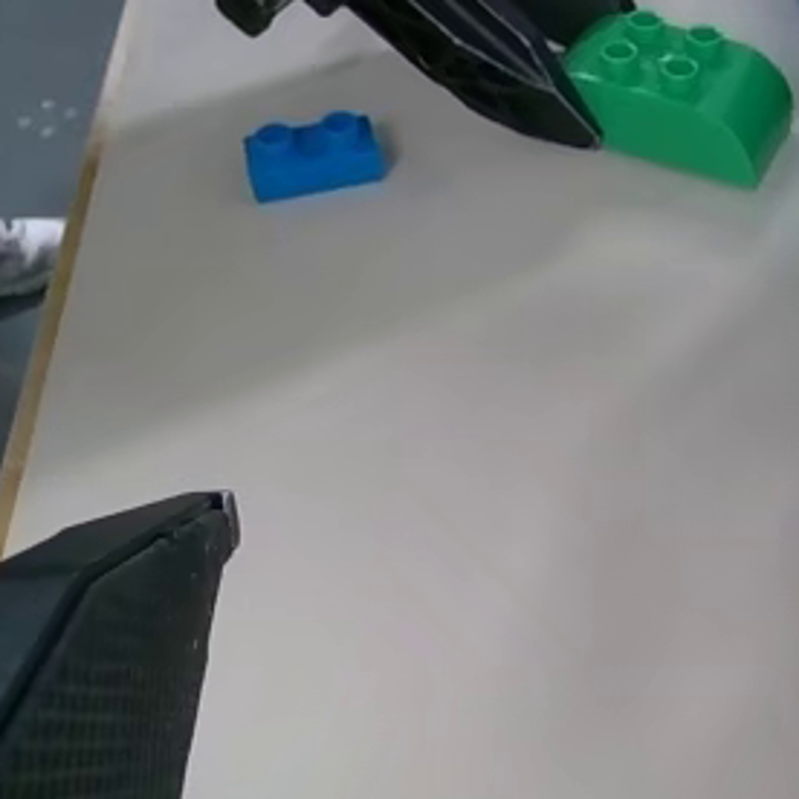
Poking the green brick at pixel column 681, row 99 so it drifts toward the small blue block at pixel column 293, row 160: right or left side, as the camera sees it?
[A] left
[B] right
[B] right
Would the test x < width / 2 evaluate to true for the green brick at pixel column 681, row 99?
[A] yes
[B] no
[B] no
